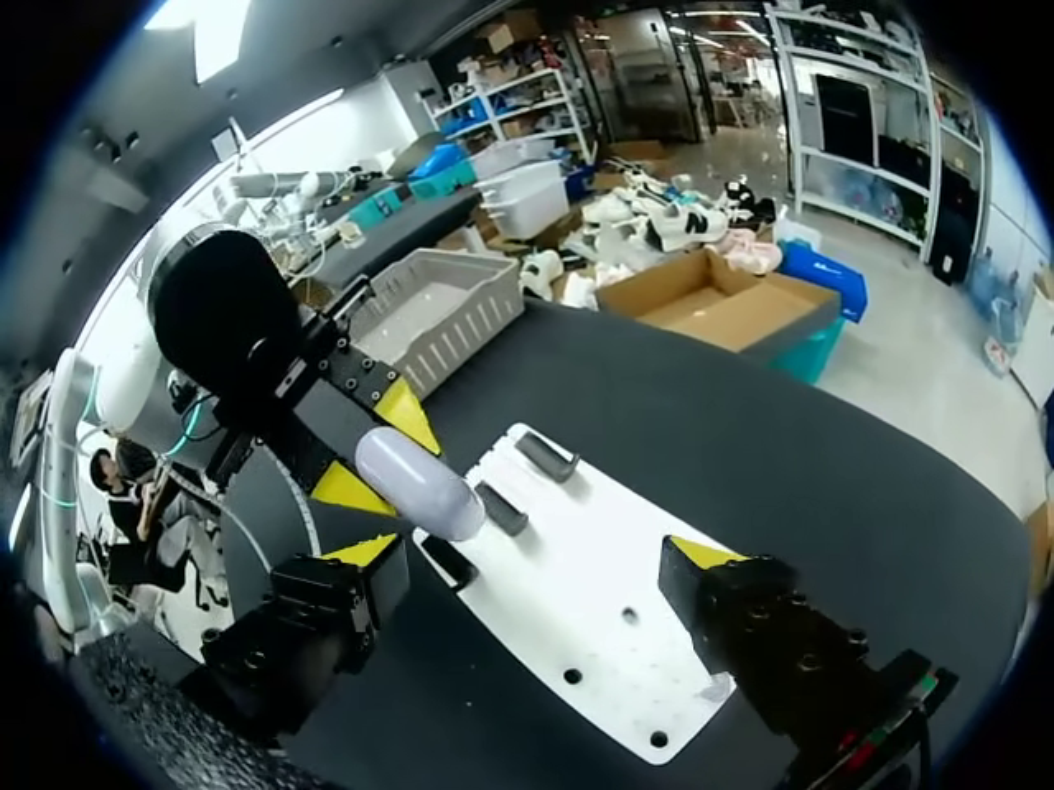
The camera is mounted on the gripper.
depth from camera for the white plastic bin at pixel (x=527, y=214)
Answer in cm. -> 149.4
